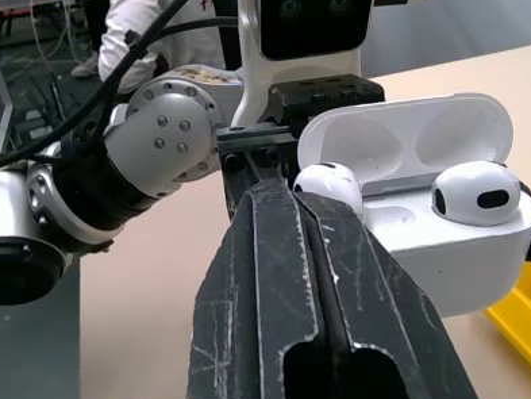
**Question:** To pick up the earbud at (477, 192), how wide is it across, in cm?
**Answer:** Around 1.7 centimetres, I'd say.

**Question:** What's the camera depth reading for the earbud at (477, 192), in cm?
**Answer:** Around 11.1 centimetres.

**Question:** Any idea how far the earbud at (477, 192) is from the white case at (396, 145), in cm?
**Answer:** 2.2 centimetres or so.

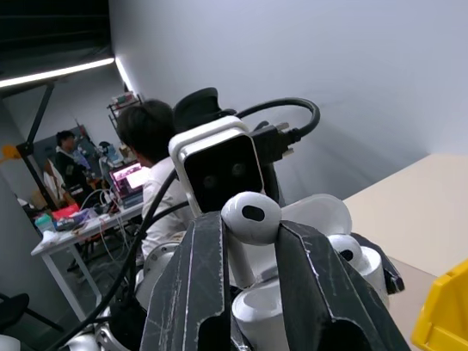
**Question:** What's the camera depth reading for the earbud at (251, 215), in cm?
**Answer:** Around 9.7 centimetres.

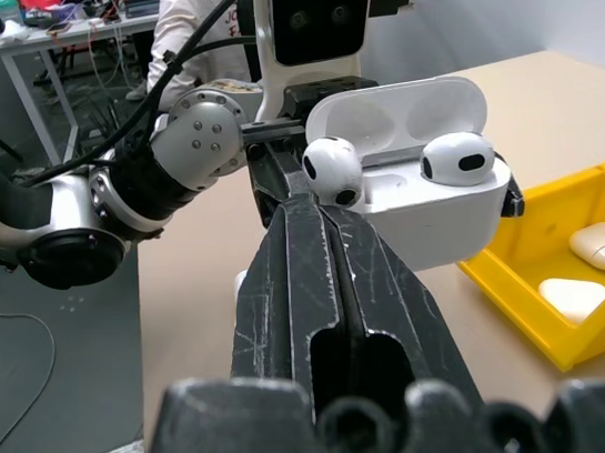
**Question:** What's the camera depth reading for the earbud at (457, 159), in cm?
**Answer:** Around 11.7 centimetres.

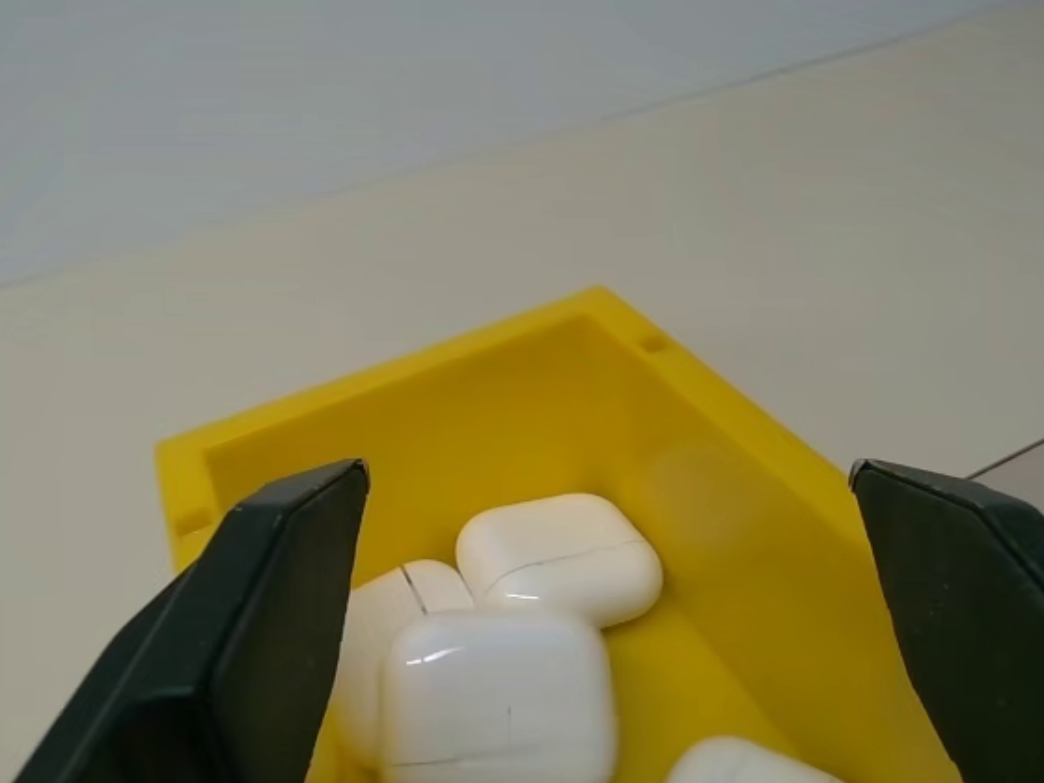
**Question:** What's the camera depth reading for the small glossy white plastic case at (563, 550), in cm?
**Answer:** Around 19.4 centimetres.

